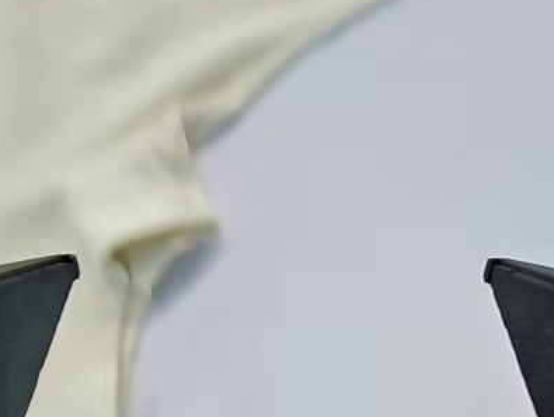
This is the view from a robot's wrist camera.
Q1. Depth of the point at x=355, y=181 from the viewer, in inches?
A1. 8.5 inches

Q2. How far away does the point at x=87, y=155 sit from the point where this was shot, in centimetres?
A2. 17.3 centimetres

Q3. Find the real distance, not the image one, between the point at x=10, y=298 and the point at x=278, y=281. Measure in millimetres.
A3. 119 millimetres

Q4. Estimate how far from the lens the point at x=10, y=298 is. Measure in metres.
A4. 0.078 metres

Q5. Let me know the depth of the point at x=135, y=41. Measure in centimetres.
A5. 19.7 centimetres

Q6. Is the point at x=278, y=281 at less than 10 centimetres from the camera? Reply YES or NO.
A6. NO

